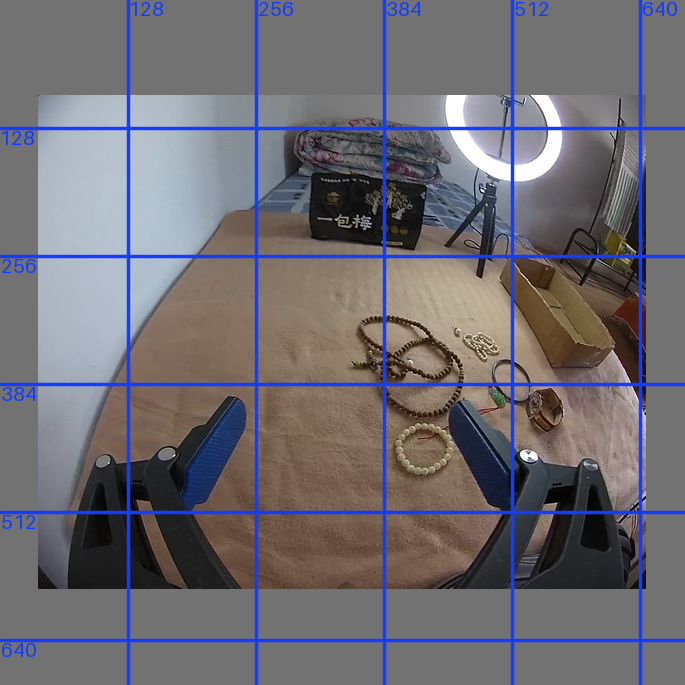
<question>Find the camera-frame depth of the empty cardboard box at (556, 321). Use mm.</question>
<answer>Roughly 293 mm</answer>
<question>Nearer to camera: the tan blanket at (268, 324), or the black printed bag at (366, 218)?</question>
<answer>The tan blanket</answer>
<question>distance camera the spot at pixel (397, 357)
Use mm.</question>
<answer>Roughly 302 mm</answer>
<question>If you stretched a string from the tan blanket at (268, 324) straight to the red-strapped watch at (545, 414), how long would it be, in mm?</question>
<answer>Roughly 399 mm</answer>
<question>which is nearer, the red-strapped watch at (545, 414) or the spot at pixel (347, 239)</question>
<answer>The red-strapped watch at (545, 414)</answer>
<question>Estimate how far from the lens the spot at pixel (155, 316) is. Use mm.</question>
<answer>Roughly 321 mm</answer>
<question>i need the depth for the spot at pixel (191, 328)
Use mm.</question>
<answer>Roughly 315 mm</answer>
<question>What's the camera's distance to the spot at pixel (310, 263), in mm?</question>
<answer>Roughly 447 mm</answer>
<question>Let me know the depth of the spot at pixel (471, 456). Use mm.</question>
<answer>Roughly 86 mm</answer>
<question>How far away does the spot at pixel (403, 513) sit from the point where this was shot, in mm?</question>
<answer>Roughly 190 mm</answer>
